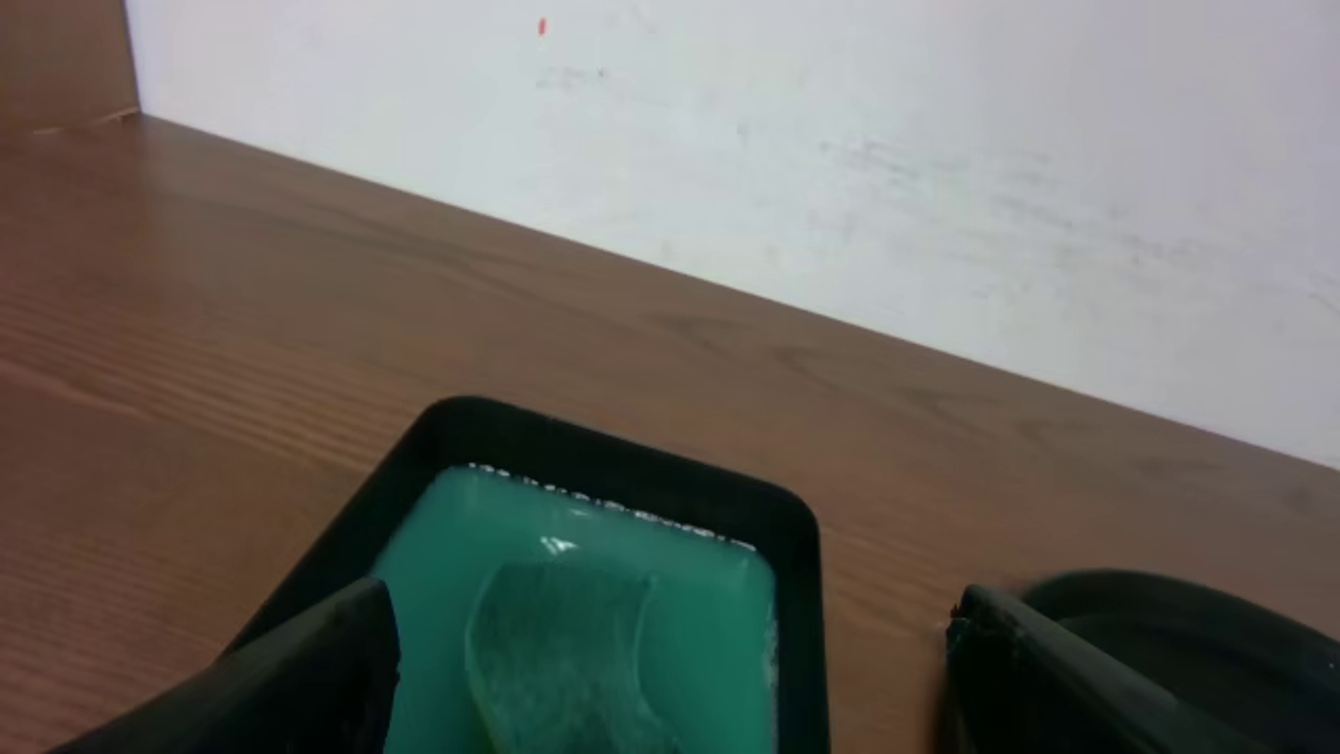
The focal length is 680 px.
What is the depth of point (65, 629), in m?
0.219
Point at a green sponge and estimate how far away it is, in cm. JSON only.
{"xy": [555, 618], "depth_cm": 25.9}
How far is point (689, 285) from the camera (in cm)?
57.1
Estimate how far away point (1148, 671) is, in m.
0.335
